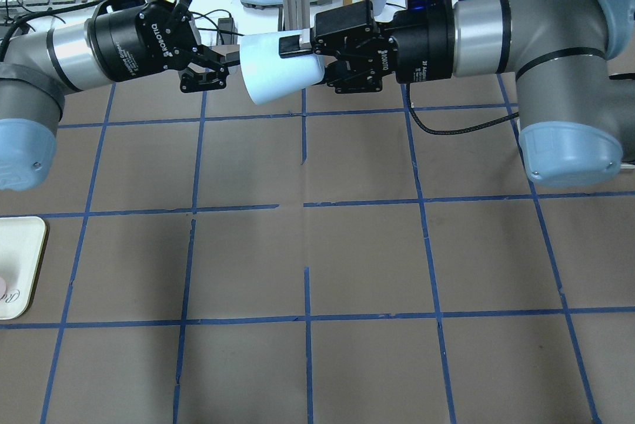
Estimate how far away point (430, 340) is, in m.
0.760
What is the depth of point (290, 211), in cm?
88.1
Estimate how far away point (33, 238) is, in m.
0.885
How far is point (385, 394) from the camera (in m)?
0.721
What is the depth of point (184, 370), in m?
0.764
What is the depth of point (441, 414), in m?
0.707
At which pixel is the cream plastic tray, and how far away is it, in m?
(13, 245), 0.878 m
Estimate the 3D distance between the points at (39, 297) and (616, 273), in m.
1.142
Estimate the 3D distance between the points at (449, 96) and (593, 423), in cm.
70.7
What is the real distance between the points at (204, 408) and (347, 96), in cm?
74.0
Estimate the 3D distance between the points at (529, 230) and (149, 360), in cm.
79.1
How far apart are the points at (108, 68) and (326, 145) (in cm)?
55.3
